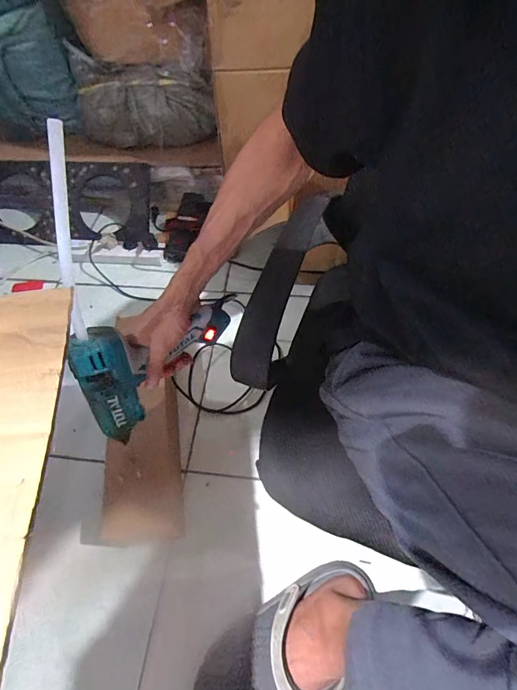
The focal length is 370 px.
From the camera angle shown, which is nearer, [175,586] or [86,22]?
[175,586]

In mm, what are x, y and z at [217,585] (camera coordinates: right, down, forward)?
(-56, 323, 493)

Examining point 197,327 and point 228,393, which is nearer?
point 197,327

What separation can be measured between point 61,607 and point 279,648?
294 mm

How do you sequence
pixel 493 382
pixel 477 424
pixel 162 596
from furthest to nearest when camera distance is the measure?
pixel 162 596 > pixel 493 382 > pixel 477 424

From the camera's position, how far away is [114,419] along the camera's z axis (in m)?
0.446

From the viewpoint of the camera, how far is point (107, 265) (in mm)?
863

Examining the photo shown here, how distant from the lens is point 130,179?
35.46 inches

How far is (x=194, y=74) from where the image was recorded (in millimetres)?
837

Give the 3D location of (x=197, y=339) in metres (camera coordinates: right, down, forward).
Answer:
(-0.081, -0.007, 0.477)

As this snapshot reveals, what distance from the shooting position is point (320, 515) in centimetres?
44.9

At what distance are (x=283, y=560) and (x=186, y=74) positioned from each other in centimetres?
100.1

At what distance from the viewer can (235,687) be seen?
0.413 m

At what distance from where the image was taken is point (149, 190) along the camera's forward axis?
2.927 ft

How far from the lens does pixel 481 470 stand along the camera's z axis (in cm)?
21.7

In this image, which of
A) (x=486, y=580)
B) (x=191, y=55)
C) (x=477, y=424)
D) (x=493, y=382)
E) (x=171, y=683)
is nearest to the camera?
(x=486, y=580)

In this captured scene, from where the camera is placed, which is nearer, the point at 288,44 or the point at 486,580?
the point at 486,580

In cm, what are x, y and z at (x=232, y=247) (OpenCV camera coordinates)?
(-3.2, -11.4, 43.0)

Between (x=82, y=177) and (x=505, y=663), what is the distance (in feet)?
3.478

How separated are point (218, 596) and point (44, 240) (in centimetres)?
86.4

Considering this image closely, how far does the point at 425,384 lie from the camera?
30.4cm

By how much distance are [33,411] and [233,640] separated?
1.300 ft

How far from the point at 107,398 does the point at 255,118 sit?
64.3 cm
